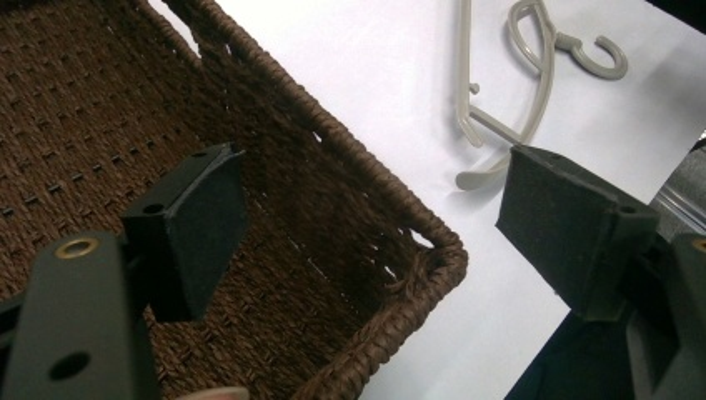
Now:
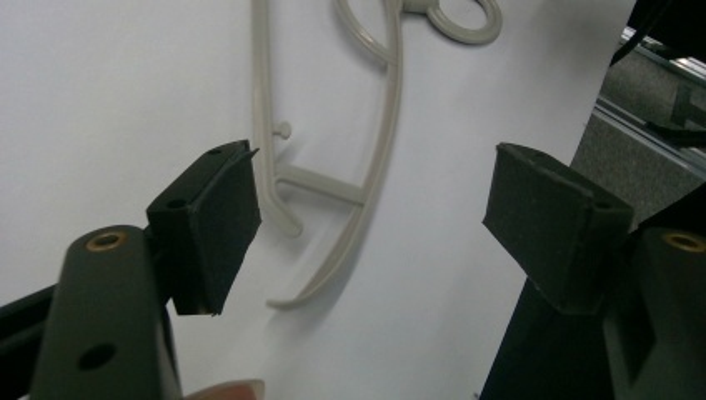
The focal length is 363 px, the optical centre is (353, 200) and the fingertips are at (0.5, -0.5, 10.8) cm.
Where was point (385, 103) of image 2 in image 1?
[536, 96]
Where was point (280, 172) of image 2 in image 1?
[472, 109]
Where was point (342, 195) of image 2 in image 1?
[508, 134]
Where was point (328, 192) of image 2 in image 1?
[502, 127]
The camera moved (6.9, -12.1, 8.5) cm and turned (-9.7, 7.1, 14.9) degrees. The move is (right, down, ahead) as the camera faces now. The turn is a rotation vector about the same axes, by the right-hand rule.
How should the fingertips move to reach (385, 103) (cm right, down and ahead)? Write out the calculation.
In image 1: (536, 96)
Lens distortion: small
With the camera's turn undone = (536, 96) rotated by (9.7, -7.1, -14.9) degrees = (453, -7)
Disparity in y = -7 - 103 = -110 px
Pixels from centre = -7 - 200 = -207 px
Depth = (focal length · move down - pixels from centre · move ahead) / disparity = (363 · (-12.1) - (-207) · 8.5) / (-110) = (-4392.3 - (-1759.5)) / (-110) = -2632.8 / (-110) = 23.9 cm
Right of the camera = (x - centre x) · depth / focal length = (385 - 353) · 23.9 / 363 = 2.1 cm
Down from the camera = (y - centre y) · depth / focal length = (103 - 200) · 23.9 / 363 = -6.4 cm
Offset = (right, down, depth) - fingertips = (2.1, -6.4, 23.9) - (0.5, -0.5, 10.8) = (1.6, -5.9, 13.1) cm
Between the fingers? no
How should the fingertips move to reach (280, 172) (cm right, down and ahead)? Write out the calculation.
In image 1: (472, 109)
Lens distortion: small
With the camera's turn undone = (472, 109) rotated by (9.7, -7.1, -14.9) degrees = (394, 21)
Disparity in y = 21 - 172 = -151 px
Pixels from centre = 21 - 200 = -179 px
Depth = (focal length · move down - pixels from centre · move ahead) / disparity = (363 · (-12.1) - (-179) · 8.5) / (-151) = (-4392.3 - (-1521.5)) / (-151) = -2870.8 / (-151) = 19.0 cm
Right of the camera = (x - centre x) · depth / focal length = (280 - 353) · 19.0 / 363 = -3.8 cm
Down from the camera = (y - centre y) · depth / focal length = (172 - 200) · 19.0 / 363 = -1.5 cm
Offset = (right, down, depth) - fingertips = (-3.8, -1.5, 19.0) - (0.5, -0.5, 10.8) = (-4.3, -1.0, 8.2) cm
Between the fingers? no
